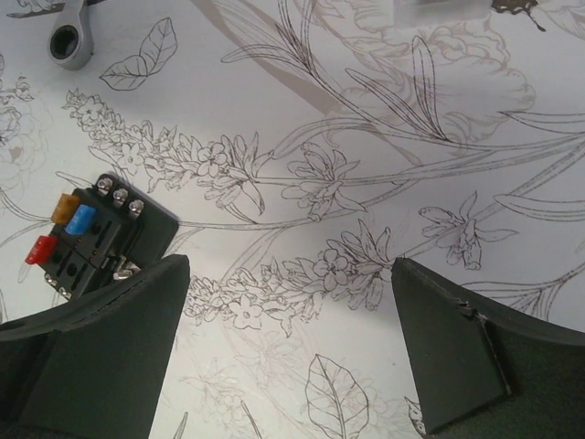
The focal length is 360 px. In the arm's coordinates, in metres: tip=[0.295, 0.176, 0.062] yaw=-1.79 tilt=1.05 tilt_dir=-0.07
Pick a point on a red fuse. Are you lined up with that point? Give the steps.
Red fuse: pixel (43, 247)
Where the gripper would land if lowered vertically: (310, 268)
Offset right in the picture ≈ -0.161 m
Offset up in the picture ≈ 0.013 m
Picture right, in the arm's axes = (cos(yaw), sin(yaw)) = (cos(-1.79), sin(-1.79)) = (-0.217, -0.976)
Picture up, in the arm's axes = (-sin(yaw), cos(yaw)) = (0.976, -0.217)
Move = offset right × picture right + offset up × picture up = -0.161 × (-0.217, -0.976) + 0.013 × (0.976, -0.217) = (0.048, 0.154) m
New position = tip + move = (0.295, 0.176) + (0.048, 0.154) = (0.343, 0.330) m
Distance to move = √(0.048² + 0.154²) = 0.161 m
Lined up (within 0.02 m)? 0.161 ≥ 0.02, so no
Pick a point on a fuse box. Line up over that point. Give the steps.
Fuse box: pixel (111, 230)
Where the gripper would land if lowered vertically: (310, 268)
Offset right in the picture ≈ -0.119 m
Offset up in the picture ≈ 0.023 m
Picture right, in the arm's axes = (cos(yaw), sin(yaw)) = (cos(-1.79), sin(-1.79)) = (-0.217, -0.976)
Picture up, in the arm's axes = (-sin(yaw), cos(yaw)) = (0.976, -0.217)
Move = offset right × picture right + offset up × picture up = -0.119 × (-0.217, -0.976) + 0.023 × (0.976, -0.217) = (0.048, 0.111) m
New position = tip + move = (0.295, 0.176) + (0.048, 0.111) = (0.343, 0.287) m
Distance to move = √(0.048² + 0.111²) = 0.121 m
Lined up already (within 0.02 m)? 0.121 ≥ 0.02, so no
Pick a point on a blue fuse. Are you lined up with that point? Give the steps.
Blue fuse: pixel (79, 223)
Where the gripper would land if lowered vertically: (310, 268)
Offset right in the picture ≈ -0.135 m
Offset up in the picture ≈ 0.027 m
Picture right, in the arm's axes = (cos(yaw), sin(yaw)) = (cos(-1.79), sin(-1.79)) = (-0.217, -0.976)
Picture up, in the arm's axes = (-sin(yaw), cos(yaw)) = (0.976, -0.217)
Move = offset right × picture right + offset up × picture up = -0.135 × (-0.217, -0.976) + 0.027 × (0.976, -0.217) = (0.056, 0.126) m
New position = tip + move = (0.295, 0.176) + (0.056, 0.126) = (0.351, 0.302) m
Distance to move = √(0.056² + 0.126²) = 0.138 m
Lined up (within 0.02 m)? 0.138 ≥ 0.02, so no
